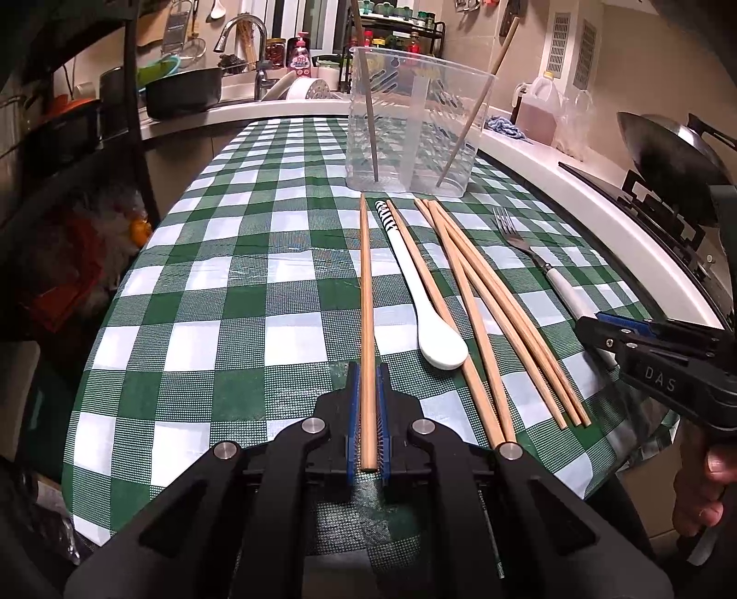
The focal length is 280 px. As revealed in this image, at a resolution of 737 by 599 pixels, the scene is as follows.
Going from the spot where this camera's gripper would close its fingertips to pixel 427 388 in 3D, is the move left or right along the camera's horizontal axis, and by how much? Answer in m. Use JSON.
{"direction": "right", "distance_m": 0.028}

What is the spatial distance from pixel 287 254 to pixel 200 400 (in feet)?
0.38

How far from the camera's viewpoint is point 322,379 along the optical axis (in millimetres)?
128

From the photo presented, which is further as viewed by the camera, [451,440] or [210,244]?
[210,244]

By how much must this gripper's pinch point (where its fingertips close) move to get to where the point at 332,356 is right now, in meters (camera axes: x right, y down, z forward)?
(-0.018, -0.006, 0.007)

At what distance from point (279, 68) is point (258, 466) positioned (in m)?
1.34

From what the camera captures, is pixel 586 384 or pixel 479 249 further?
pixel 479 249

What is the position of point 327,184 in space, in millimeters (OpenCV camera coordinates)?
(-45, -126, 290)

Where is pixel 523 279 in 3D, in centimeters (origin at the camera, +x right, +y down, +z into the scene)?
(12.4, -1.6, 20.4)

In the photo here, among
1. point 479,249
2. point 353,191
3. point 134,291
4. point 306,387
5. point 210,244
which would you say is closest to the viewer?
point 306,387

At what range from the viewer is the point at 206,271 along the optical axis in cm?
17.1

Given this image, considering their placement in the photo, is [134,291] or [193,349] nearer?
[193,349]

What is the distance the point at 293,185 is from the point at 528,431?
29.8cm

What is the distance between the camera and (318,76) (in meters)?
0.89

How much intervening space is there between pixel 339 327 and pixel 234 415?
0.234 ft

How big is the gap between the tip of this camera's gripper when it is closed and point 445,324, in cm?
5.0

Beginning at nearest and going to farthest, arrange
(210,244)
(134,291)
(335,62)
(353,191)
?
(134,291) < (210,244) < (353,191) < (335,62)

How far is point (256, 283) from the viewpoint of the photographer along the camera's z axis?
169mm

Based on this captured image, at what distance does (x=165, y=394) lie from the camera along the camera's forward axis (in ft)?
0.35

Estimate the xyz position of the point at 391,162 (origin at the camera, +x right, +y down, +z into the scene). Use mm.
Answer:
(23, -143, 271)

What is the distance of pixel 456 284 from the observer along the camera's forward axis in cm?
18.7

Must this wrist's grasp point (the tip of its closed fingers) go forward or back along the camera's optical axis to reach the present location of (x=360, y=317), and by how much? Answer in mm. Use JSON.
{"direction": "forward", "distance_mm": 28}

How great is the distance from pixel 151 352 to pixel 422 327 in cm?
15.2

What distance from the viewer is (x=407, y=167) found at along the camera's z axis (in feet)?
0.91

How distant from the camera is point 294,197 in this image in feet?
0.85

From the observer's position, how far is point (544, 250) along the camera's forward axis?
0.801 feet

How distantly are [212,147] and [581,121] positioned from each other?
3.529 ft
